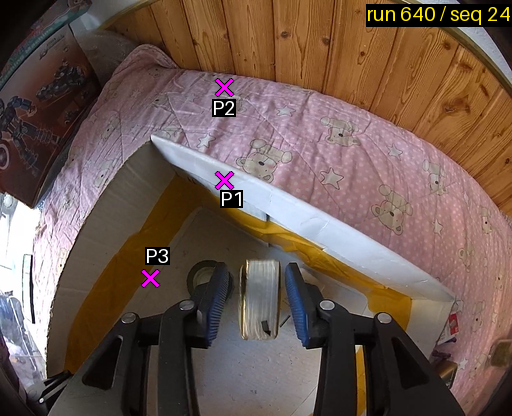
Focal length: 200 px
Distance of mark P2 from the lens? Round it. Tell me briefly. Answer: Around 12 in.
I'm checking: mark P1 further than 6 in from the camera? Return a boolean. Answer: false
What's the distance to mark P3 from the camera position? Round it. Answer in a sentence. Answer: The camera is 7 in from mark P3.
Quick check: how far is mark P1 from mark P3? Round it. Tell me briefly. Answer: Best guess: 6 in.
